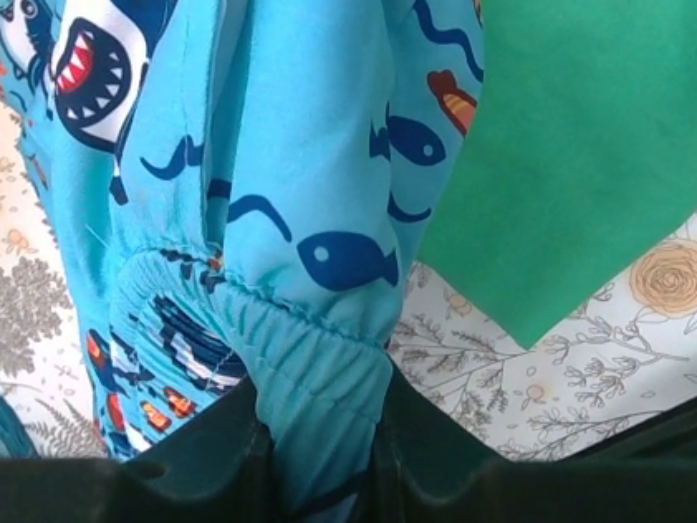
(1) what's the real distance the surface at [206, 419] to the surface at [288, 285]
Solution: ~23 mm
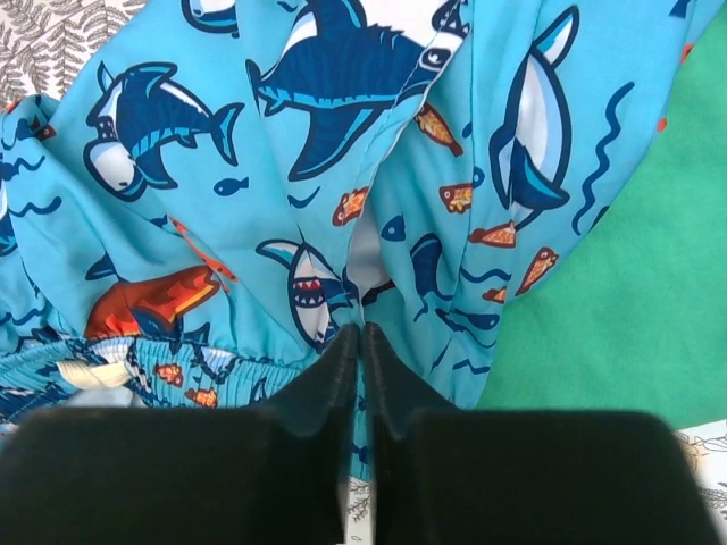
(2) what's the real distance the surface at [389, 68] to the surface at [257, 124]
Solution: ~62 mm
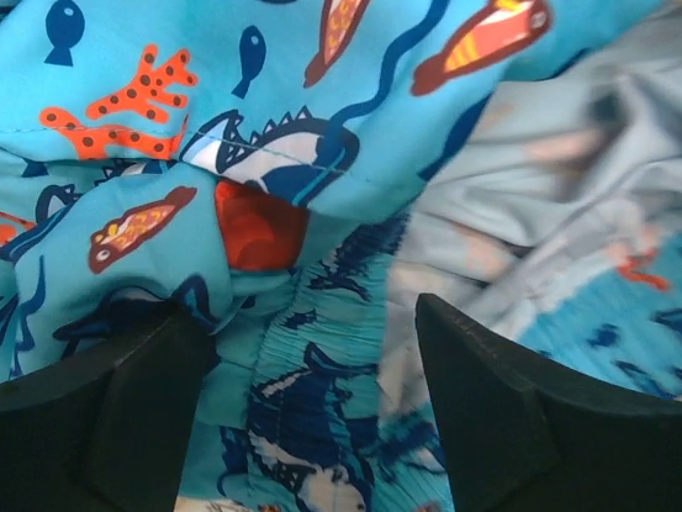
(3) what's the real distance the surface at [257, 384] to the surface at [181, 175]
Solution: ~84 mm
